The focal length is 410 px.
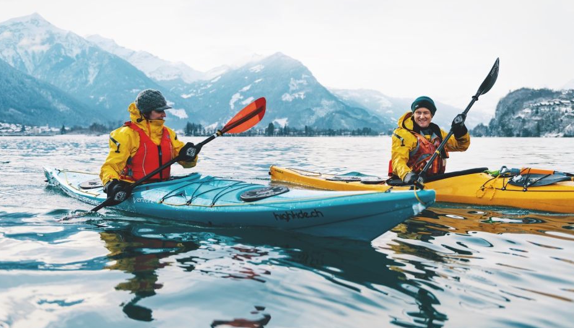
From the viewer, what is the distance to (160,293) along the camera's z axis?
431cm

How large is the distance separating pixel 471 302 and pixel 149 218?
18.9 feet

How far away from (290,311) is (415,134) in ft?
19.2

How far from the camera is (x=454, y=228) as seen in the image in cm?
721

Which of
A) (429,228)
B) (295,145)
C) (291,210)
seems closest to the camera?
(291,210)

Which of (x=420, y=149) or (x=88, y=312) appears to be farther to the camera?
(x=420, y=149)

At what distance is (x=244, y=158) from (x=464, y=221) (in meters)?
22.8

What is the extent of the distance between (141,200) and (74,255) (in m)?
2.16

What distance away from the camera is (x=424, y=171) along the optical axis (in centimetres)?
776

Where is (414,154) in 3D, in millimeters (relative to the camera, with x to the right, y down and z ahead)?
(2705, -203, 8800)

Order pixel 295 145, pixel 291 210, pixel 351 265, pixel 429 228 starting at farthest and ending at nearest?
pixel 295 145, pixel 429 228, pixel 291 210, pixel 351 265

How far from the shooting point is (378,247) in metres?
5.95

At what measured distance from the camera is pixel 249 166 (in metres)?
21.7

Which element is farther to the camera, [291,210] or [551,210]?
[551,210]

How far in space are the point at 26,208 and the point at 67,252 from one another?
416 centimetres

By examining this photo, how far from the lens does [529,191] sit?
28.4 feet

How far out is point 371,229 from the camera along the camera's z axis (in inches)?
227

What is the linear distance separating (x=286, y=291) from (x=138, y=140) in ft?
14.8

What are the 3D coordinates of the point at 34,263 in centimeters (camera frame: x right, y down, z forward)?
(-324, 128, 529)

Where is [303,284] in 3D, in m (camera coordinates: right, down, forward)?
(0.18, 1.33, 4.56)

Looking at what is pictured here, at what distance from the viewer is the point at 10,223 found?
7.48m

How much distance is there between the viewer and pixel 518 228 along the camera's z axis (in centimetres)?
717

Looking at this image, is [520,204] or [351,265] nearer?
[351,265]
